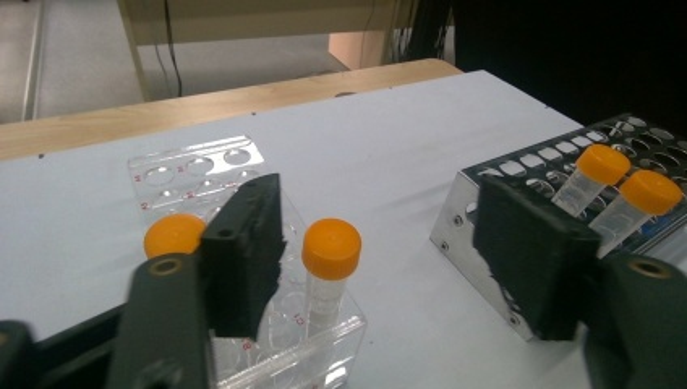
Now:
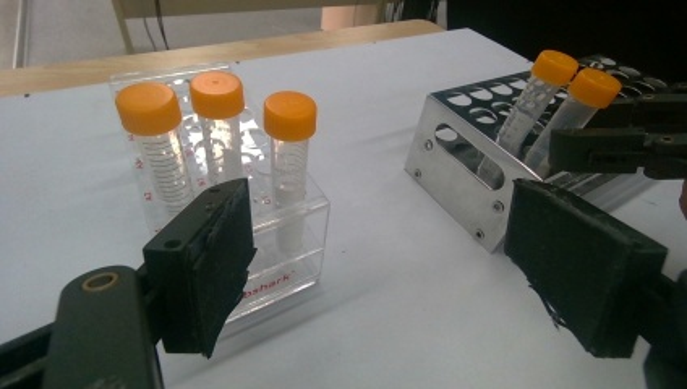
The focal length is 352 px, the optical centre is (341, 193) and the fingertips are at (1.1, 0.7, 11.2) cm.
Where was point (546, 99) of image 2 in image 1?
[591, 194]
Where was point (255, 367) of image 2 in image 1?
out of view
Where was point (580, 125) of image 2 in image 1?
[631, 227]
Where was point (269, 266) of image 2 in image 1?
[301, 383]
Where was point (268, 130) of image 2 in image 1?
[307, 266]
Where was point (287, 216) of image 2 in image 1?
[322, 341]
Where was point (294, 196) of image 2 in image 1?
[328, 319]
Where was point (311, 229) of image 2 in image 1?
[345, 346]
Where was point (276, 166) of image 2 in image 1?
[312, 294]
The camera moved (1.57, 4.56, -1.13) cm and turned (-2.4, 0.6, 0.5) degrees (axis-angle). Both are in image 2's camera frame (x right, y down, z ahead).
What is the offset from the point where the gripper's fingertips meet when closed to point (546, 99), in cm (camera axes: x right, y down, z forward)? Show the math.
Same point in image 1: (591, 194)
Lens distortion: small
Without the rotation = (591, 194) rotated by (2.4, -0.6, -0.5) degrees = (586, 177)
Parallax in y = 177 - 99 = 78 px
Pixels from centre = 177 - 193 = -16 px
Depth = (focal length * move down - pixels from centre * move ahead) / parallax = (352 * 4.56 - (-16) * (-1.13)) / 78 = (1605.12 - 18.08) / 78 = 1587.04 / 78 = 20.3 cm
Right of the camera = (x - centre x) * depth / focal length = (546 - 341) * 20.3 / 352 = 11.8 cm
Down from the camera = (y - centre y) * depth / focal length = (99 - 193) * 20.3 / 352 = -5.4 cm
Offset = (right, down, depth) - fingertips = (11.8, -5.4, 20.3) - (1.1, 0.7, 11.2) = (10.7, -6.1, 9.1) cm
Between the fingers? no
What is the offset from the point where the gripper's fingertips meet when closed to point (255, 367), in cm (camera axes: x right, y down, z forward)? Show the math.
Same point in image 1: out of view, so can't triangulate
Estimated depth: about 17.9 cm
Right of the camera = (x - centre x) * depth / focal length = (255 - 341) * 17.9 / 352 = -4.4 cm
Down from the camera = (y - centre y) * depth / focal length = (367 - 193) * 17.9 / 352 = 8.8 cm
Offset = (right, down, depth) - fingertips = (-4.4, 8.8, 17.9) - (1.1, 0.7, 11.2) = (-5.5, 8.1, 6.7) cm
Between the fingers? no
